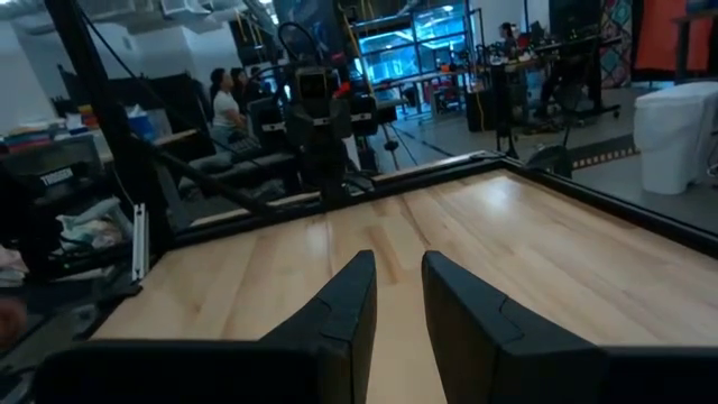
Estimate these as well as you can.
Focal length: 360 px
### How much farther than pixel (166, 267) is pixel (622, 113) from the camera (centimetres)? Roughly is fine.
Looks like 358 centimetres.

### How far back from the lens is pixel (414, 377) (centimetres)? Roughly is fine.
The camera is 30 centimetres from pixel (414, 377).

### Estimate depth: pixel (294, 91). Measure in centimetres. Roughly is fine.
Roughly 58 centimetres from the viewpoint.

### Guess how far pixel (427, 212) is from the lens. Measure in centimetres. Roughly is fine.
Its depth is about 63 centimetres.

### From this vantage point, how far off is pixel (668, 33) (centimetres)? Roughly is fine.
Roughly 366 centimetres.

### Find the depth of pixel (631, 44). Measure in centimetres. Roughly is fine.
Around 413 centimetres.

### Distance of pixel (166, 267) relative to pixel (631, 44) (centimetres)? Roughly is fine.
About 527 centimetres, straight-line.

